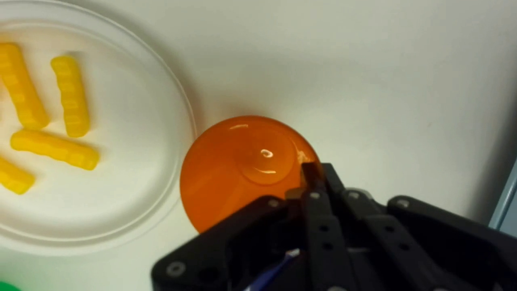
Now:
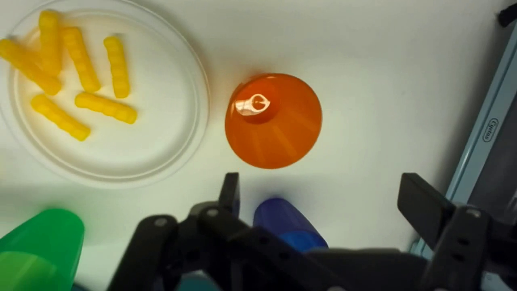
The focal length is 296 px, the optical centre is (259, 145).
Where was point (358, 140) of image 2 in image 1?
[378, 184]
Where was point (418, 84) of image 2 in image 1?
[448, 117]
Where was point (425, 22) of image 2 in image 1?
[458, 44]
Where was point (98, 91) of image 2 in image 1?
[45, 128]
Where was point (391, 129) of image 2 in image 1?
[415, 171]
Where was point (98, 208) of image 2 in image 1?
[45, 278]
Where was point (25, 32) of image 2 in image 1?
out of view
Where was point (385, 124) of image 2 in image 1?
[408, 165]
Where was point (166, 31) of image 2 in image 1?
[138, 50]
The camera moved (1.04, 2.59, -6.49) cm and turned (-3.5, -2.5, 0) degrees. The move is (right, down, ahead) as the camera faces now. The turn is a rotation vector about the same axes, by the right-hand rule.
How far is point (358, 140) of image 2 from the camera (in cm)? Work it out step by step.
In image 1: (378, 184)
Lens distortion: small
With the camera's turn undone = (378, 184) rotated by (3.5, 2.5, 0) degrees = (392, 166)
Disparity in x = 392 - 358 = 34 px
Pixels from centre = 392 - 259 = 133 px
Depth = (focal length × move right - pixels from centre × move ahead) / disparity = (296 × 1.04 - 133 × (-6.49)) / 34 = (307.84 - (-863.17)) / 34 = 1171.01 / 34 = 34.4 cm
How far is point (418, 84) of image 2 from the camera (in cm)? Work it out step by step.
In image 1: (448, 117)
Lens distortion: small
With the camera's turn undone = (448, 117) rotated by (3.5, 2.5, 0) degrees = (468, 98)
Disparity in x = 468 - 418 = 50 px
Pixels from centre = 468 - 259 = 209 px
Depth = (focal length × move right - pixels from centre × move ahead) / disparity = (296 × 1.04 - 209 × (-6.49)) / 50 = (307.84 - (-1356.41)) / 50 = 1664.25 / 50 = 33.3 cm
